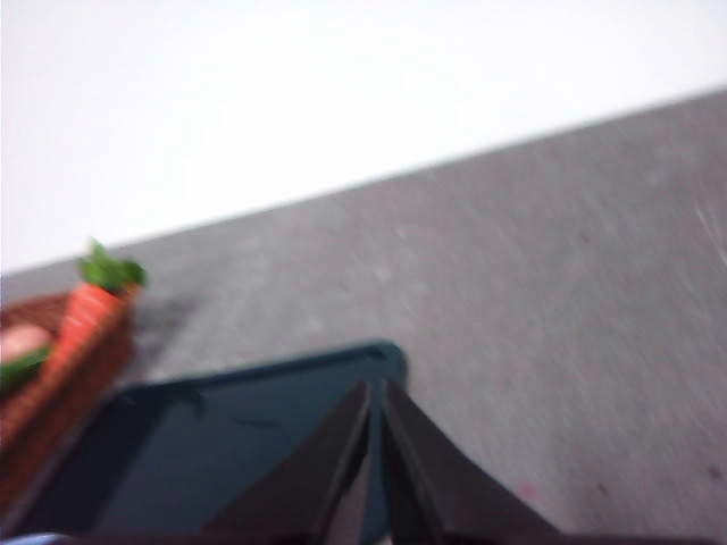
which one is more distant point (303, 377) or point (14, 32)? Point (14, 32)
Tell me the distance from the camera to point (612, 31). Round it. 64 cm
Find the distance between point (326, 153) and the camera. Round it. 75 cm
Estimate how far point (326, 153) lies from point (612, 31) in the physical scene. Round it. 40 cm
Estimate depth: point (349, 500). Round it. 9 cm
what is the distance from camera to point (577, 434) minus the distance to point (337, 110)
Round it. -43 cm
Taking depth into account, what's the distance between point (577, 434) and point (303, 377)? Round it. 20 cm
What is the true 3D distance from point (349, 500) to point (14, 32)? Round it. 85 cm
